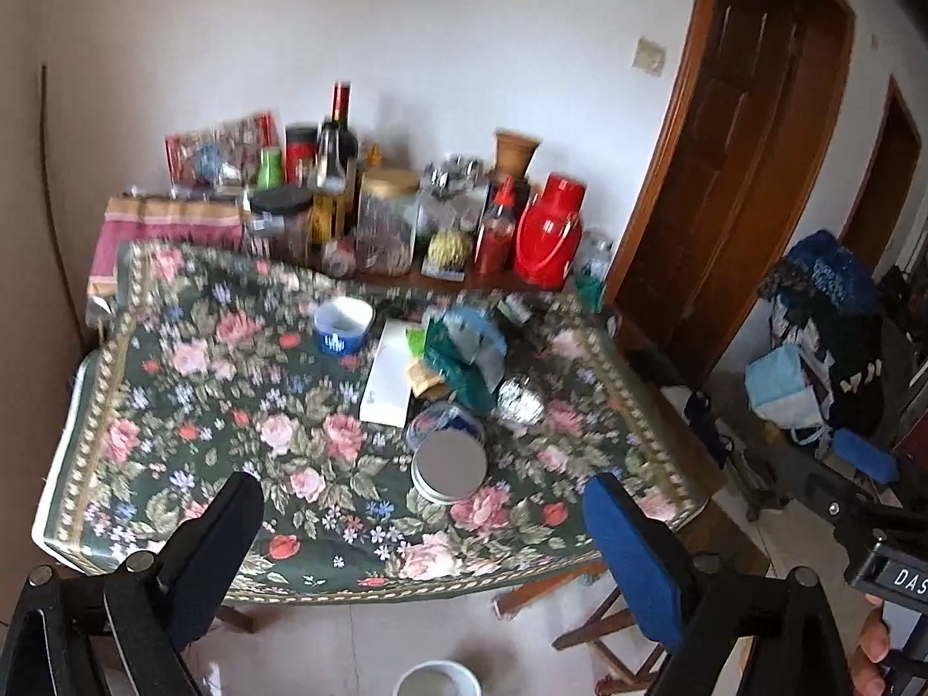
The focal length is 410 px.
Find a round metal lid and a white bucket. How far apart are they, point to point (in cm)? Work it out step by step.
Round metal lid: at (449, 459), depth ≈ 38.0 cm
White bucket: at (438, 695), depth ≈ 73.3 cm
Offset in the image plane ≈ 69.7 cm
Depth offset = 73.3 − 38.0 = 35.3 cm
Straight-line distance = √(offset in the image plane² + depth offset²) = √(69.7² + 35.3²) = 78.1 cm
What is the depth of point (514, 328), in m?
0.585
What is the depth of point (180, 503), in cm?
32.8
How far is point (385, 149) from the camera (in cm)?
79.0
